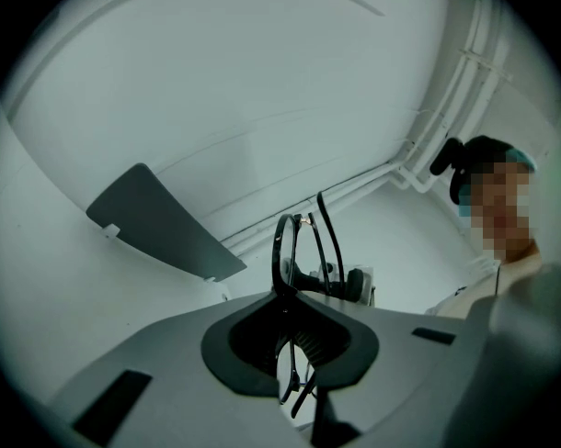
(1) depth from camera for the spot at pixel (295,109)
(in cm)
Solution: 40.7 centimetres
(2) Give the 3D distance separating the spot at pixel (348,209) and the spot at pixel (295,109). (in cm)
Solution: 102.4 centimetres
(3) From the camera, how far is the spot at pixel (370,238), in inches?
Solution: 43.2 inches
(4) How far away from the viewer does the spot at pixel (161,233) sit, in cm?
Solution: 36.7 centimetres
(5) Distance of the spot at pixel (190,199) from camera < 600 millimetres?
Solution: yes
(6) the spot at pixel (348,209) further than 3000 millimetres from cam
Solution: no
